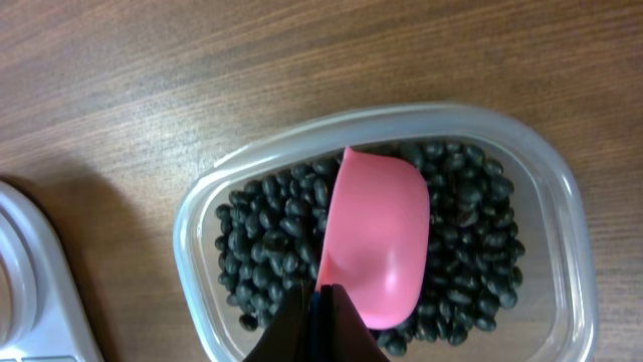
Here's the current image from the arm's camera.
[request] Lateral shift needed to align the end effector with the scale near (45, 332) (mm)? Use a full sentence.
[reply] Compared with the fingertips, the scale sits off to the side by 222 millimeters left.
[request] How far is the pink scoop displaced sideways from the gripper fingers (mm)? Use a full sentence.
[reply] The left-right offset of the pink scoop with respect to the end effector is 20 millimeters right.
[request] Should the end effector go left or right so it's aligned with the bowl near (537, 330)? Use a full sentence.
[reply] Relative to the end effector, the bowl near (537, 330) falls on the right.
